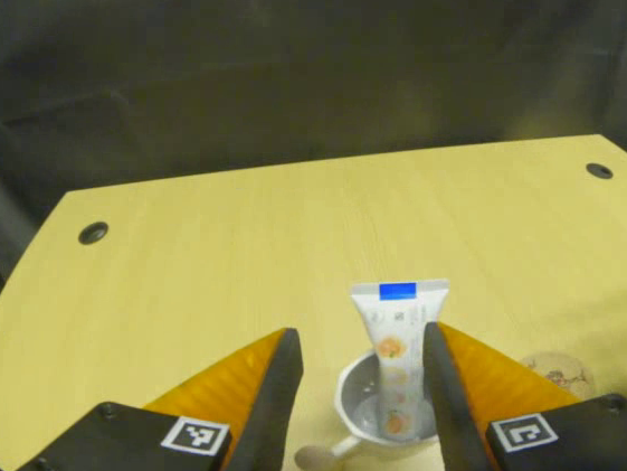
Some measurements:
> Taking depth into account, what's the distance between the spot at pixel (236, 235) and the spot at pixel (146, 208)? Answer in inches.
Looks like 8.2 inches.
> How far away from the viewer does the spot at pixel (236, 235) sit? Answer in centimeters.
It's roughly 50.1 centimeters from the lens.
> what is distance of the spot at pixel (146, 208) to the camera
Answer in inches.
About 22.8 inches from the camera.
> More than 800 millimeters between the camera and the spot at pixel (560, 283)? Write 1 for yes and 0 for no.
0
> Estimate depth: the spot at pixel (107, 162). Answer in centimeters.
Somewhere near 62.6 centimeters.
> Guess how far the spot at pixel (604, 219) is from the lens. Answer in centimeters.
About 40.9 centimeters from the camera.
